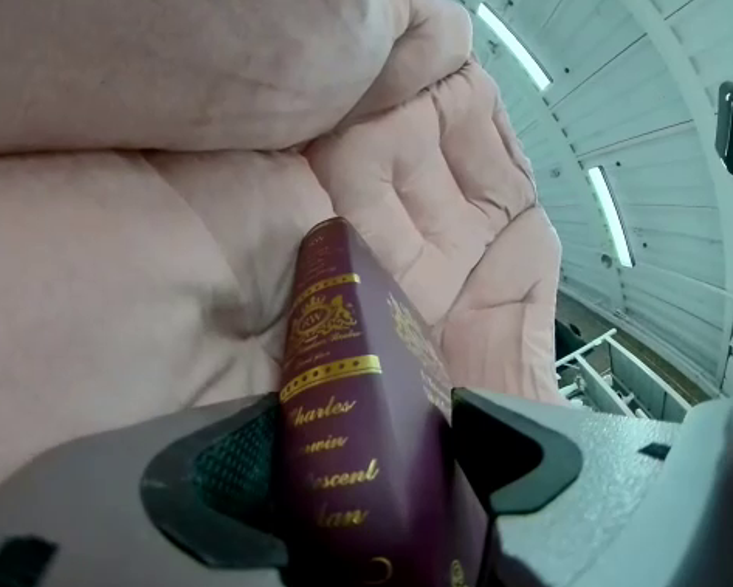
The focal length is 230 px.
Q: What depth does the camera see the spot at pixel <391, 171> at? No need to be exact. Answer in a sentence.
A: From where the picture was taken, the spot at pixel <391, 171> is about 14 inches away.
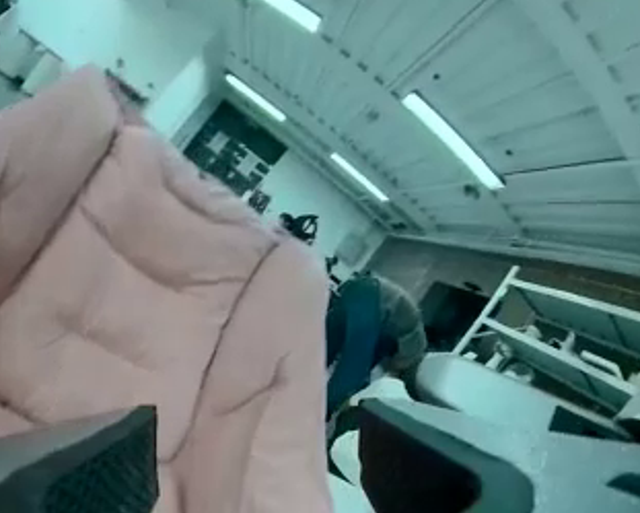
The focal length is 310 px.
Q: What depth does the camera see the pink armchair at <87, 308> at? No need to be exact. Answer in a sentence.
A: From where the picture was taken, the pink armchair at <87, 308> is about 15 inches away.
